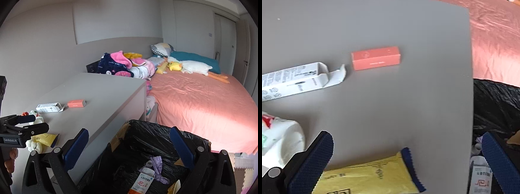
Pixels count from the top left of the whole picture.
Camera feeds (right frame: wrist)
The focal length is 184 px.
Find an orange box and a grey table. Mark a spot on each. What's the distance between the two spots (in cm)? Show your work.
Orange box: pixel (376, 57), depth: about 24.2 cm
Grey table: pixel (355, 22), depth: about 32.7 cm
Offset across the image: about 10.4 cm
Depth offset = 32.7 - 24.2 = 8.5 cm
Distance = sqrt(offset across the image^2 + depth offset^2) = sqrt(10.4^2 + 8.5^2) = 13.4 cm
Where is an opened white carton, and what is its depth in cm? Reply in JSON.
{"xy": [280, 82], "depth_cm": 18.8}
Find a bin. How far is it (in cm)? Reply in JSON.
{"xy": [512, 105], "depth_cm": 39.0}
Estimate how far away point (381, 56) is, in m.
0.24
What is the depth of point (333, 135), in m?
0.18
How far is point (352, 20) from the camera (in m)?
0.33
